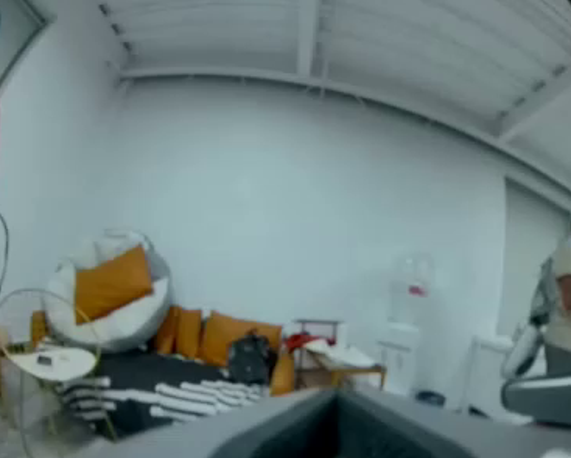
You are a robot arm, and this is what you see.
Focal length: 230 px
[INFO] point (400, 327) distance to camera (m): 1.2
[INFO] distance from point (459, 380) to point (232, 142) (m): 2.8
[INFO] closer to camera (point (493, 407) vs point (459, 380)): point (493, 407)
